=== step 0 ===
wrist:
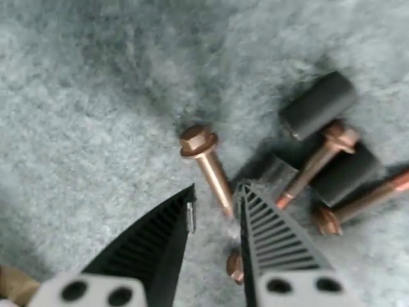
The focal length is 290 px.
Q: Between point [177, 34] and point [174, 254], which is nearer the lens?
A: point [174, 254]
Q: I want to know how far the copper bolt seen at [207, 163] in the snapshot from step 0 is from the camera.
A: roughly 13.9 cm
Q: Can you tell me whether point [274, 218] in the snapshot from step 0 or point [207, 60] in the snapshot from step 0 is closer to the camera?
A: point [274, 218] in the snapshot from step 0
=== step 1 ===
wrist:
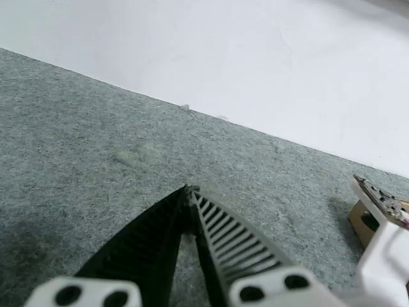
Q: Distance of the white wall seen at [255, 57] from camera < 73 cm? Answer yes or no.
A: yes
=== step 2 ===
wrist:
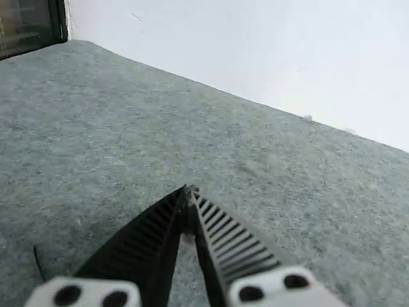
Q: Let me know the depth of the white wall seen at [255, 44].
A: roughly 41.6 cm
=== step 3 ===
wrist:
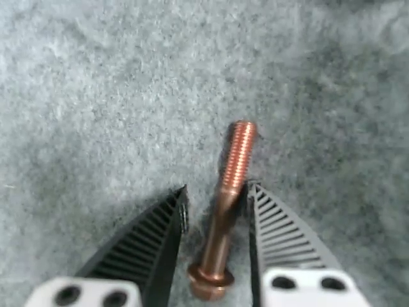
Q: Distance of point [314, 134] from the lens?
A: roughly 10.7 cm
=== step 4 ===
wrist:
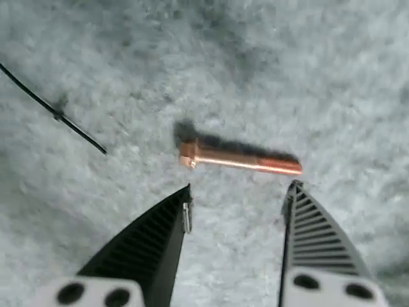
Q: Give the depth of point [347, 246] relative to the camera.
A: roughly 8.7 cm
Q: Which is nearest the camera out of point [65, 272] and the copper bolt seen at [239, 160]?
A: the copper bolt seen at [239, 160]
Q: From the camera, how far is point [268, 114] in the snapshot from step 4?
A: roughly 15.9 cm
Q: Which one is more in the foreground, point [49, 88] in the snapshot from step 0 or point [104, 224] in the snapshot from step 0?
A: point [49, 88] in the snapshot from step 0
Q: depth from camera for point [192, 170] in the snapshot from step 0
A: roughly 15.0 cm
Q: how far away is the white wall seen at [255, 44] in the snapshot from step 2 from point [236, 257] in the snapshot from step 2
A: roughly 38.3 cm
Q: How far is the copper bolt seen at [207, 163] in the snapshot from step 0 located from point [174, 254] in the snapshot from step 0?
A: roughly 4.8 cm
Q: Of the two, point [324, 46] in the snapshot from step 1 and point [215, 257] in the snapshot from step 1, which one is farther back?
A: point [324, 46] in the snapshot from step 1
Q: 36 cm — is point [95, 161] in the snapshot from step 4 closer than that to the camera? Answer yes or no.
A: yes
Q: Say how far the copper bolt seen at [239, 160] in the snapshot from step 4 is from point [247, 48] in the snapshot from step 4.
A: roughly 6.2 cm
